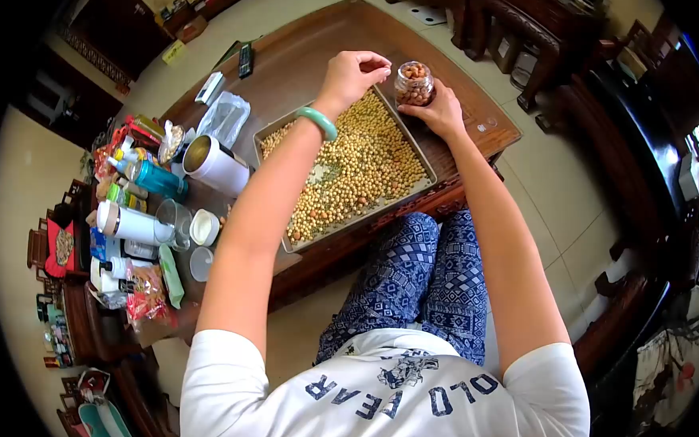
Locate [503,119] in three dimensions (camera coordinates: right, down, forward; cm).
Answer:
(32.6, -21.5, 41.7)

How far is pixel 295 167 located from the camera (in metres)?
0.310

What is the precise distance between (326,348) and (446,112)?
21.75 inches

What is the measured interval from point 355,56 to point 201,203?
660 mm

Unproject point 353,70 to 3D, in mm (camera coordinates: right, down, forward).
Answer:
(3, -211, 302)

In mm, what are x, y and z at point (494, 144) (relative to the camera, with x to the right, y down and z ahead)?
(287, -152, 411)

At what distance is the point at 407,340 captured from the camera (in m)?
0.401

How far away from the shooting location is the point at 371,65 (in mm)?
334

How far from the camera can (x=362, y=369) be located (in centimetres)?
27.0

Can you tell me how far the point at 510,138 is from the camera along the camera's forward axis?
0.406 meters

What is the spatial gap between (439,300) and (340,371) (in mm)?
315

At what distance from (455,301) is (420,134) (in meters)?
0.354

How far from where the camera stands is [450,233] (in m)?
0.496

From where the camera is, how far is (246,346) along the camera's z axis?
202 millimetres

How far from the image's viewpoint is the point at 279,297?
0.655 metres

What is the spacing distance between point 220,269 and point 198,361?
0.351 feet

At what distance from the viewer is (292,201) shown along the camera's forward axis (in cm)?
32.5

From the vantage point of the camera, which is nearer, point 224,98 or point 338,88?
point 338,88

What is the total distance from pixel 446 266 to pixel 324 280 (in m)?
0.337
